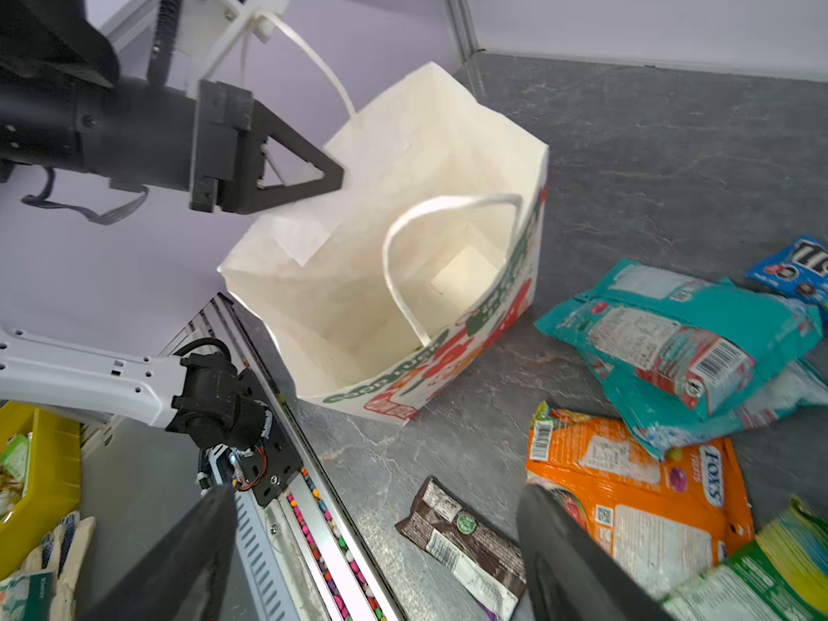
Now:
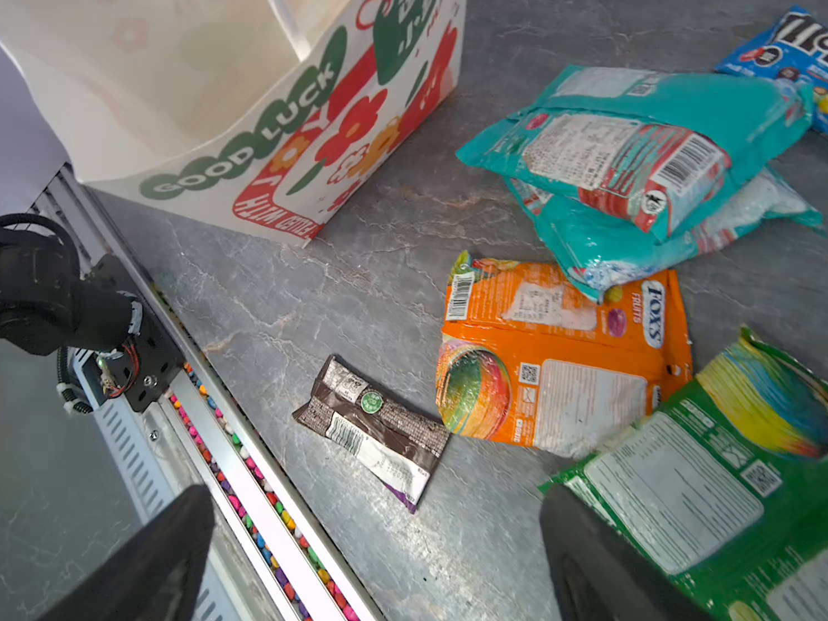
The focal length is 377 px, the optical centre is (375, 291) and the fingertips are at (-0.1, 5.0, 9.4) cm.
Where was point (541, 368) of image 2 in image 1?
[614, 512]
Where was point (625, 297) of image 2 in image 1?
[685, 458]
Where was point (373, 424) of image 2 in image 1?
[468, 544]
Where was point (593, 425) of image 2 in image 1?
[664, 570]
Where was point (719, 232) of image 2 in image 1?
[761, 411]
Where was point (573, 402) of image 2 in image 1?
[644, 546]
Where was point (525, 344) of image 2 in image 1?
[599, 489]
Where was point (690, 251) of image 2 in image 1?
[736, 426]
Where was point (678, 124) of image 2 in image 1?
[709, 329]
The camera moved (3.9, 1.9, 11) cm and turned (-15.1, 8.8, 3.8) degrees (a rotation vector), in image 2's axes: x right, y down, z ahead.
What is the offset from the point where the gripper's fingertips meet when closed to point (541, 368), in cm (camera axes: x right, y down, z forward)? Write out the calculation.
Match in image 1: (614, 512)
Lens distortion: small, but non-square pixels can throw off triangulation
Depth ≈ 23.8 cm
Right of the camera ≈ 10.5 cm
Down from the camera ≈ 4.6 cm
From the fingertips = (right, down, depth) − fingertips = (10.5, 4.6, 23.8) − (-0.1, 5.0, 9.4) = (10.6, -0.4, 14.4) cm
Between the fingers? no
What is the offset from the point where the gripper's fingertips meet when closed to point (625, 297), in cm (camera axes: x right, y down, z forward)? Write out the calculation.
Match in image 1: (685, 458)
Lens distortion: small
Without the rotation = (685, 458) rotated by (15.1, -8.8, -3.8) degrees = (588, 323)
Disparity in x = 588 − 625 = -37 px
Pixels from centre = 588 − 375 = 213 px
Depth = (focal length × move right − pixels from centre × move ahead) ÷ disparity = (377 × 3.9 − 213 × 11) ÷ (-37) = (1470.3 − 2343) ÷ (-37) = -872.7 ÷ (-37) = 23.6 cm
Right of the camera = (x − centre x) × depth ÷ focal length = (625 − 375) × 23.6 ÷ 377 = 15.6 cm
Down from the camera = (y − centre y) × depth ÷ focal length = (297 − 291) × 23.6 ÷ 377 = 0.4 cm
From the fingertips = (right, down, depth) − fingertips = (15.6, 0.4, 23.6) − (-0.1, 5.0, 9.4) = (15.7, -4.6, 14.2) cm
Between the fingers? no
